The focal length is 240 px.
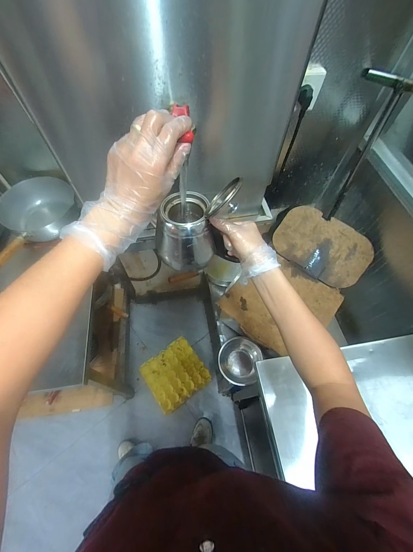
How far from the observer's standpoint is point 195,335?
142.8 cm

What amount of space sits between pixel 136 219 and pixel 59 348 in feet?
1.779

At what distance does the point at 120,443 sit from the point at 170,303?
2.429ft

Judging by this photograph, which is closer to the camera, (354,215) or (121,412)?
(354,215)

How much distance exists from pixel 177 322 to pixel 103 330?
43.5cm

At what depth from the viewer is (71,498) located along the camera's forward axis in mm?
1075

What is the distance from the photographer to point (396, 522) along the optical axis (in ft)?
0.593

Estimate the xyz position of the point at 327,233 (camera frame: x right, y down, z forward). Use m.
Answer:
(0.414, -0.145, 0.822)

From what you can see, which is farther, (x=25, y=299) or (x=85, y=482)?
(x=85, y=482)

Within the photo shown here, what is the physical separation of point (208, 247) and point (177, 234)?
2.57 inches

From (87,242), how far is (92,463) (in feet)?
4.458

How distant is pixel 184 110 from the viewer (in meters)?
0.286

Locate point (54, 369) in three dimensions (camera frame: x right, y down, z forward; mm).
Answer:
(-389, 239, 616)

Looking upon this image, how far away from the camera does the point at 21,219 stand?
0.834 metres

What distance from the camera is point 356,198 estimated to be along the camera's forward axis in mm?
847

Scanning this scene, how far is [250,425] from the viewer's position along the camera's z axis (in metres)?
1.047

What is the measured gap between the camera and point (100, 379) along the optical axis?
2.866 ft

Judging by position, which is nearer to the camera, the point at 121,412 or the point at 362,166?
the point at 362,166

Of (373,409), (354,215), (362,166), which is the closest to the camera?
(373,409)

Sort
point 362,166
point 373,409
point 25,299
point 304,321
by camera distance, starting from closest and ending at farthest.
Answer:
point 25,299, point 304,321, point 373,409, point 362,166

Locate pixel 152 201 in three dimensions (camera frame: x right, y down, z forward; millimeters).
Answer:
(-62, -86, 276)

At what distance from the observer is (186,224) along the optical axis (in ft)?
1.359

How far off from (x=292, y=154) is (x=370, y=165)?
235mm
